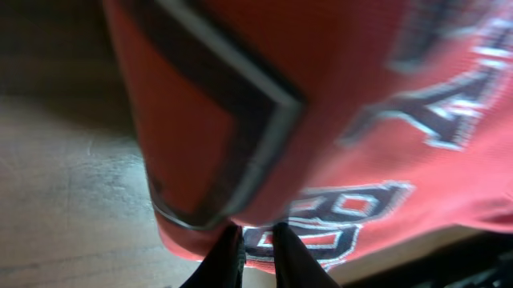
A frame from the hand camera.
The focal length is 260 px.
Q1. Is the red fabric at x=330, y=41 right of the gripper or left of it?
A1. Right

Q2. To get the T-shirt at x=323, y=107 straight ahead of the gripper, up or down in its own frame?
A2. Up

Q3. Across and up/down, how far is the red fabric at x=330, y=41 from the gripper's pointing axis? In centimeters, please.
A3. Right by 2.2 centimeters; up by 6.6 centimeters

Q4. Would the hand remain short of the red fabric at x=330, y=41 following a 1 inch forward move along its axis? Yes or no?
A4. No

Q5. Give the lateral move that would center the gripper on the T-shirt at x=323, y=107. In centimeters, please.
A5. Right by 2.3 centimeters

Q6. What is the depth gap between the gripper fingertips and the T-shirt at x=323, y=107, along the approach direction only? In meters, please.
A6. 0.014 meters

